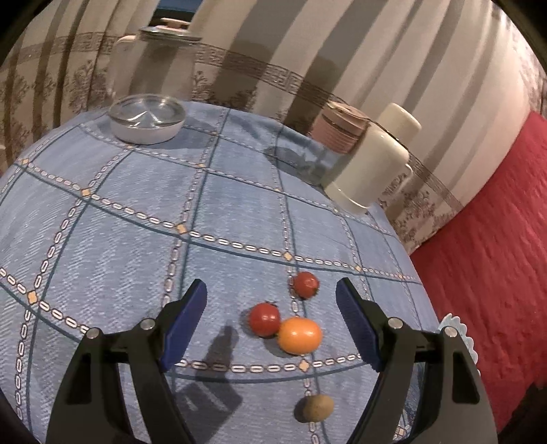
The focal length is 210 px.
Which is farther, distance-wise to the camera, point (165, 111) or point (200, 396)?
point (165, 111)

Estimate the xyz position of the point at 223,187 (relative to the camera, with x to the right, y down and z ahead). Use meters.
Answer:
(-0.066, -0.052, 0.282)

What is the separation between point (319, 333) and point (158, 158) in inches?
11.85

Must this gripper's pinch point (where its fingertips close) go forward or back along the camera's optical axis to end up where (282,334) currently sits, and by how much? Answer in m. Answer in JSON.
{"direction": "forward", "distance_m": 0.027}

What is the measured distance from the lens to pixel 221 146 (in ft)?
1.19

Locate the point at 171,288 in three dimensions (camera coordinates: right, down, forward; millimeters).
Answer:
(-87, 55, 162)

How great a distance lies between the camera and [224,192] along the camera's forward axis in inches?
10.95

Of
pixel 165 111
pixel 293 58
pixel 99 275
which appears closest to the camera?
pixel 99 275

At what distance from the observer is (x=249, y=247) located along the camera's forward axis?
0.23m

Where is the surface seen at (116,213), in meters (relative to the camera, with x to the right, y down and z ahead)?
(-0.161, -0.012, 0.177)

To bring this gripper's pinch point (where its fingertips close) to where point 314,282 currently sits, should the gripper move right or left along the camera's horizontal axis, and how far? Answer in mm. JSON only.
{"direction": "right", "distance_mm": 46}

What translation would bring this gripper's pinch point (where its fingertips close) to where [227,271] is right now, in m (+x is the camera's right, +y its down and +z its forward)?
(-0.043, 0.012, 0.072)

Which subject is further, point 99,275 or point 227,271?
point 227,271

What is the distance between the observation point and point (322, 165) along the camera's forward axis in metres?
0.43

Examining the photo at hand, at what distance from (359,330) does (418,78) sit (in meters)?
0.75

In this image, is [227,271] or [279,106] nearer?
[227,271]

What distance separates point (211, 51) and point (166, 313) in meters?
0.52

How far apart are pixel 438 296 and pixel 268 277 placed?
1.09 m

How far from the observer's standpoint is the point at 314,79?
442 mm

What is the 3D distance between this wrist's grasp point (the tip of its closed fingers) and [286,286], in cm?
9.9

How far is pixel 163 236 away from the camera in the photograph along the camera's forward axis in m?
0.19

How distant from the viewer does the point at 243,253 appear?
22.6 centimetres

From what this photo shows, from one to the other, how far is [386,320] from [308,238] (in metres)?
0.22

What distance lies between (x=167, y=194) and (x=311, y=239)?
0.658 feet

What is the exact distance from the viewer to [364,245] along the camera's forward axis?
0.35 metres

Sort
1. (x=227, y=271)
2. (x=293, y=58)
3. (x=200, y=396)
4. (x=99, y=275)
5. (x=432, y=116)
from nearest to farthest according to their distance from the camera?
1. (x=200, y=396)
2. (x=99, y=275)
3. (x=227, y=271)
4. (x=293, y=58)
5. (x=432, y=116)

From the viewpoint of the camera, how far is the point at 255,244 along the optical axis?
241 mm
